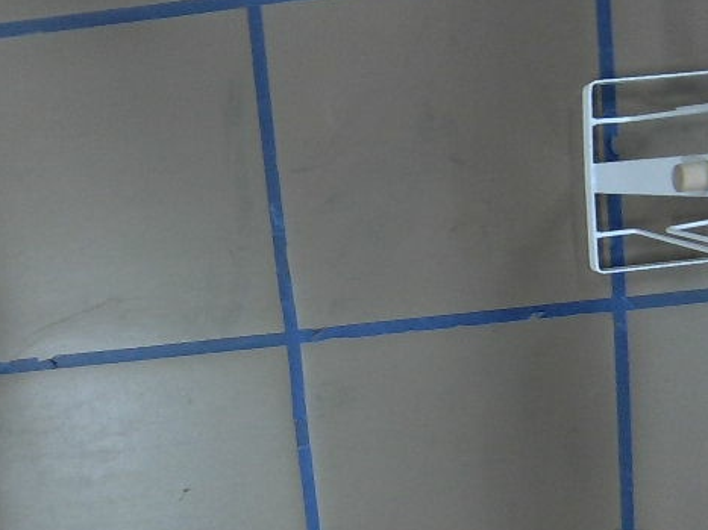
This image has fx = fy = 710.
how far away is the surface at (684, 406) from the camera in this shot
Give it in millimeters. Tell me briefly.
Answer:
The surface at (684, 406) is at a depth of 519 mm.
Find the distance between the surface at (206, 495) and the camera. Give it in millimeters. Tell me briefly.
Answer:
The surface at (206, 495) appears at a camera distance of 528 mm.
In this picture, how far from the camera is the surface at (690, 120), in millimeters? Tell me briefly.
Answer:
In camera coordinates, the surface at (690, 120) has a depth of 500 mm.
What's the range from the camera to the surface at (407, 221), in millimeters? Tell me briefly.
Answer:
Along the camera's viewing axis, the surface at (407, 221) is 508 mm out.
Guess how far the surface at (200, 67) is from the lens. Give it in millimeters. Tell me briefly.
Answer:
The camera sees the surface at (200, 67) at a depth of 498 mm.
